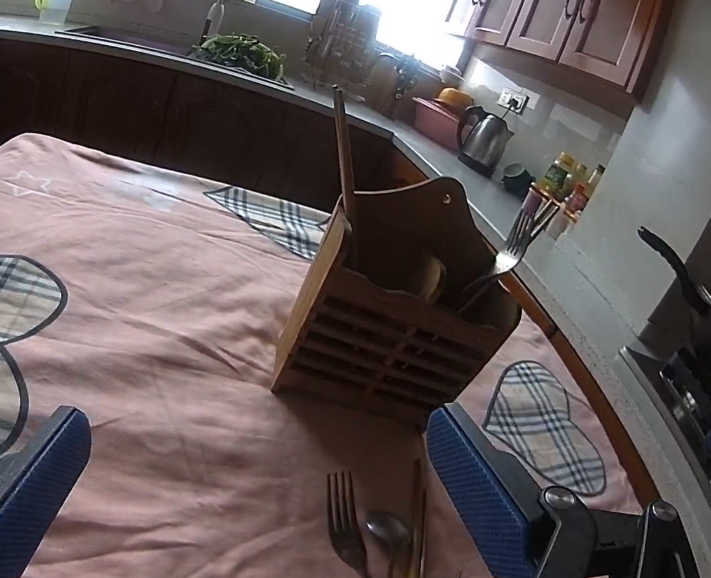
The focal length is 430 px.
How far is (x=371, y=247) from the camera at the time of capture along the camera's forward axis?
322mm

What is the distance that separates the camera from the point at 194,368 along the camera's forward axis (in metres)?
0.293

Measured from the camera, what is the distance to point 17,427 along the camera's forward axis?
0.591 ft

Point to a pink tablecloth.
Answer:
(136, 317)

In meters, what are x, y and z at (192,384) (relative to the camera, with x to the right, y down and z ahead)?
(-0.112, 0.067, 0.282)

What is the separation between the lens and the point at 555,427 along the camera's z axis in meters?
0.454

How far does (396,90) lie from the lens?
1.663 m

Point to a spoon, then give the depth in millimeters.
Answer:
[389,531], 259 millimeters

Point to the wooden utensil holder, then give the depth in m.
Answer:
(388, 345), 0.303 m

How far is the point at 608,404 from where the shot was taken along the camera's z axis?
54.3 centimetres

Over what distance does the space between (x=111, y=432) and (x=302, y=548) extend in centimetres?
13.5

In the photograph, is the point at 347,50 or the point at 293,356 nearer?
the point at 293,356

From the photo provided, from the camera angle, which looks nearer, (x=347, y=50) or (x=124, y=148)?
(x=124, y=148)

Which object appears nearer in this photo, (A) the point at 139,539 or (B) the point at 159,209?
(A) the point at 139,539

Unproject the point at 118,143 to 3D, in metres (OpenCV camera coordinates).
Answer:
(-0.720, -0.466, 1.150)

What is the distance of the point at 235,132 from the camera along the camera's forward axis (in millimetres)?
1247

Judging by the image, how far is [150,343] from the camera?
0.289 metres

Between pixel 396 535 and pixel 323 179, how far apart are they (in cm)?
127.5

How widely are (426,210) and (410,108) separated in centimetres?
163.1

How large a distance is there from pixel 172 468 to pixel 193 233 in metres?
0.278

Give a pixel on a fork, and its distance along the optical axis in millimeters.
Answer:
(518,247), 336 millimeters
